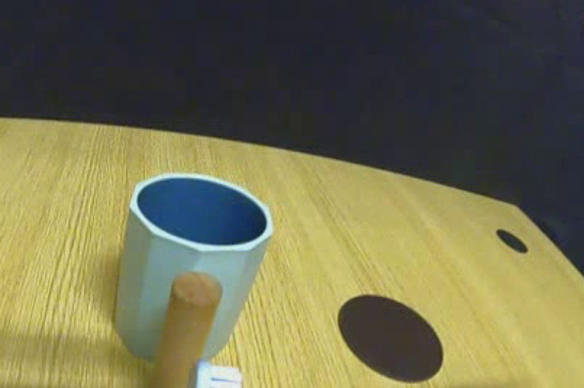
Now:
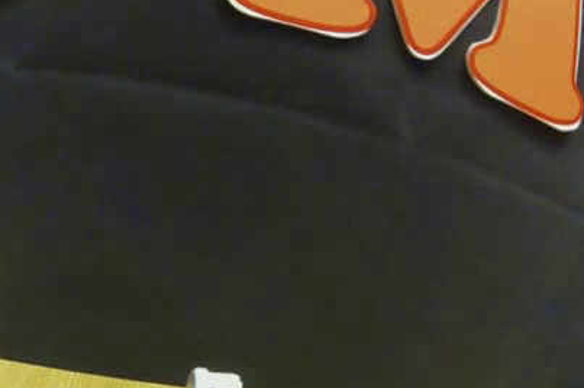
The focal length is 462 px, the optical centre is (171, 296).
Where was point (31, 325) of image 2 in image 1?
[64, 97]
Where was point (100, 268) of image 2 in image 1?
[121, 48]
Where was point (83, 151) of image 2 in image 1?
out of view
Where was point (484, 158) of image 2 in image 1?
out of view
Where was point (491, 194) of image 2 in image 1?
[442, 11]
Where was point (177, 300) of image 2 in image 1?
[182, 71]
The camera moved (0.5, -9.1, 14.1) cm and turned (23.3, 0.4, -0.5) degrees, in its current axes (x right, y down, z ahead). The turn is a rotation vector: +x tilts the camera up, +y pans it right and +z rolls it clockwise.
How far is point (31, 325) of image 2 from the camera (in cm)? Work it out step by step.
In image 1: (64, 97)
Lens distortion: too large to triangulate
Depth ≈ 46.4 cm
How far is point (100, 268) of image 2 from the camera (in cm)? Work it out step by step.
In image 1: (121, 48)
Lens distortion: too large to triangulate
Depth ≈ 43.4 cm
